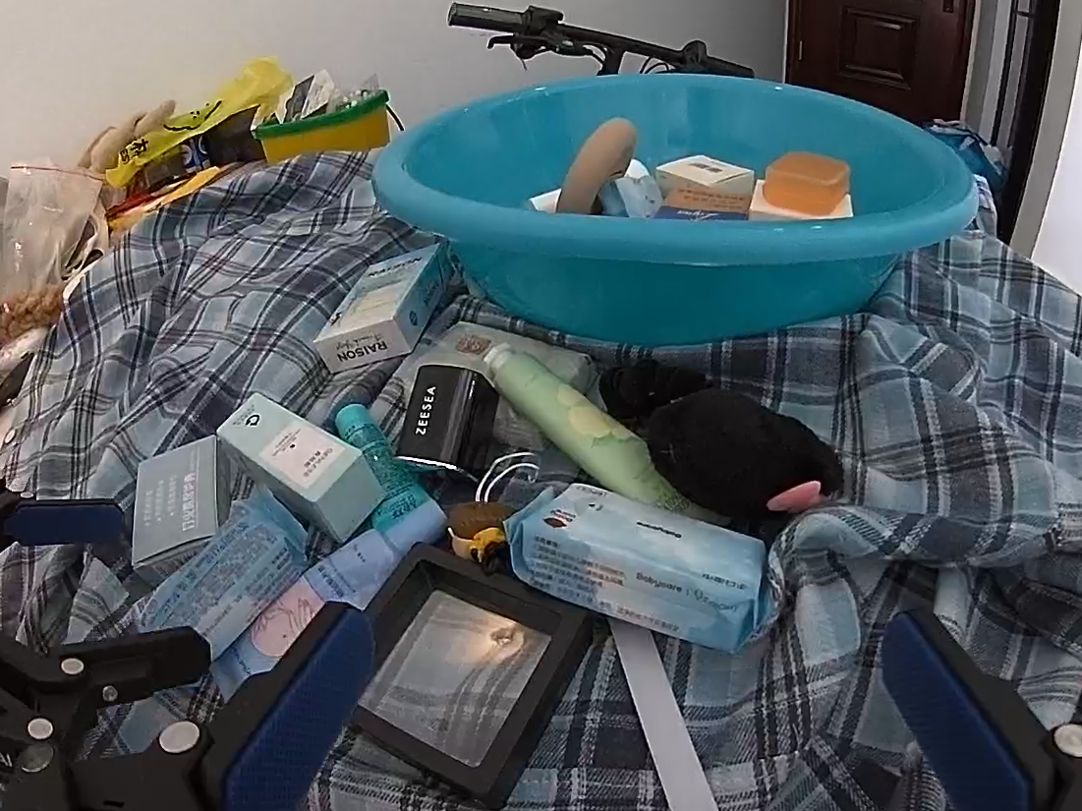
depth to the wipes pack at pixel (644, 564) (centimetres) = 17.2
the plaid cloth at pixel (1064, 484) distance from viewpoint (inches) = 6.5
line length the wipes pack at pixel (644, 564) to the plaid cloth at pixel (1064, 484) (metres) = 0.145
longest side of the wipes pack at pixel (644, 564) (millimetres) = 82
